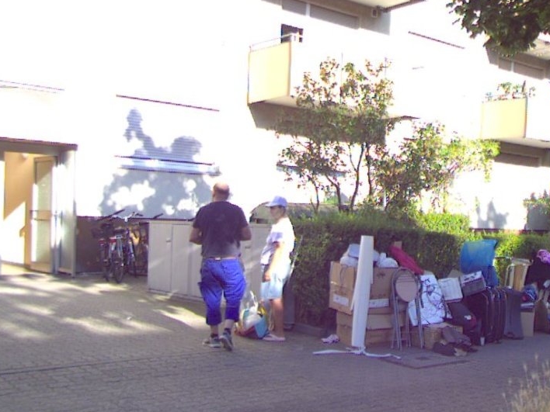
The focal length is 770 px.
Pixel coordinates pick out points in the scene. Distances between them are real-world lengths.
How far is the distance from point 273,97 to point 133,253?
16.5 feet

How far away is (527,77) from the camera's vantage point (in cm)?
2093

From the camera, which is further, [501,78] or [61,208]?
[501,78]

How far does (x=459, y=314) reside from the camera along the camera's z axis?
870 cm

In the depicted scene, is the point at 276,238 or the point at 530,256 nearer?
the point at 276,238

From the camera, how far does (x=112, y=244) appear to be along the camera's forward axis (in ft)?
43.3

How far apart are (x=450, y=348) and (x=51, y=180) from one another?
8990 mm

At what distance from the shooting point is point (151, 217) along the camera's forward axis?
1491 cm

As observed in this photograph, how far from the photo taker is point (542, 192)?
79.1ft

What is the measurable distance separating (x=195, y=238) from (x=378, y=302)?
212cm

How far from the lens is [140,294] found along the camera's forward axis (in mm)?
11646

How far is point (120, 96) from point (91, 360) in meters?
9.08

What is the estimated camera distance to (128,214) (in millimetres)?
14121

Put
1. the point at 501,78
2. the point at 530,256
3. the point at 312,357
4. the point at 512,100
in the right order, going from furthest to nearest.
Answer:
the point at 501,78
the point at 512,100
the point at 530,256
the point at 312,357

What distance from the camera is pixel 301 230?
922 cm

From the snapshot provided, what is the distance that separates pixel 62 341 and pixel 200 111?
9.24m

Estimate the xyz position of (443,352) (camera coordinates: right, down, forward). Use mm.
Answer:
(1781, 1491, 7990)

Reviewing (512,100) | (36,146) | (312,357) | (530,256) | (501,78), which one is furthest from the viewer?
(501,78)

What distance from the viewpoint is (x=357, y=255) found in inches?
328

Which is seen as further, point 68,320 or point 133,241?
point 133,241

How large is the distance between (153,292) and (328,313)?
3.84 meters

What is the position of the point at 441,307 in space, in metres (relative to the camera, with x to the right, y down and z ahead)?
(1.93, 1.13, 8.77)

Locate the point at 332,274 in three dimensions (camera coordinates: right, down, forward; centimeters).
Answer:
(66, 74, 857)
